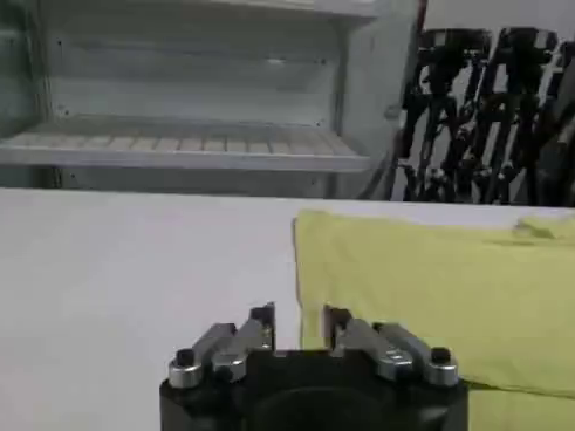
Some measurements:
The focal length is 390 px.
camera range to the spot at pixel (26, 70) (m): 1.06
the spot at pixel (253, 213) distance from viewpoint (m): 0.46
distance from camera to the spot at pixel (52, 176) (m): 1.18
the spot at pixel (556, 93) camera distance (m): 1.36
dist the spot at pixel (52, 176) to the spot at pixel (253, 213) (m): 1.01
